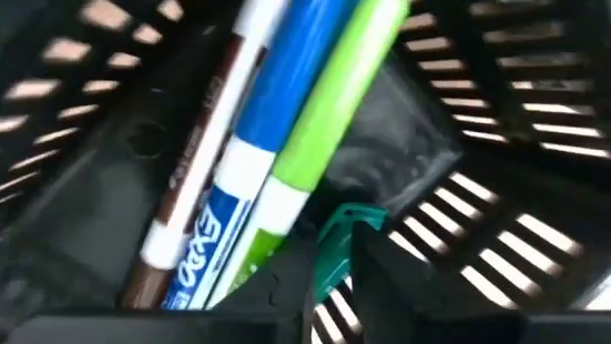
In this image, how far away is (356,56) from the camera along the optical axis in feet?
0.284

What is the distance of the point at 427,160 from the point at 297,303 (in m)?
0.139

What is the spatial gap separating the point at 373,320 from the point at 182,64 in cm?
12.2

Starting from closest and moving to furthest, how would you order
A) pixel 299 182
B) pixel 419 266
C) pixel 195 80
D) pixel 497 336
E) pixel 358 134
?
pixel 497 336 → pixel 419 266 → pixel 299 182 → pixel 195 80 → pixel 358 134

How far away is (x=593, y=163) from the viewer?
0.427ft

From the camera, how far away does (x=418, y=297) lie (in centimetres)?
6.3

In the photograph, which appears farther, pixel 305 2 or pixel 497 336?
pixel 305 2

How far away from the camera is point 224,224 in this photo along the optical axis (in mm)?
96

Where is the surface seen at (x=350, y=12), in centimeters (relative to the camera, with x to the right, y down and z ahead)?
(1.1, -3.9, 8.8)

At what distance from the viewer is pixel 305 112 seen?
0.297 ft

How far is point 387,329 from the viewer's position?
73 millimetres

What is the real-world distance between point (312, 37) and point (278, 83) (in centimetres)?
1.3

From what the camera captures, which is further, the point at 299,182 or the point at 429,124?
the point at 429,124

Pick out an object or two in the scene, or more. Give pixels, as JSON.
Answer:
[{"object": "slatted black tray", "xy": [513, 118]}, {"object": "teal marker", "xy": [335, 251]}]

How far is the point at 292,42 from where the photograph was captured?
8.6 cm

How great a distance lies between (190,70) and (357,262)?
0.106 metres

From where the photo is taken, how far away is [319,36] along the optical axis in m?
0.086

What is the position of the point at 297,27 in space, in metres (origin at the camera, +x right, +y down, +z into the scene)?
(-0.002, -0.034, 0.085)
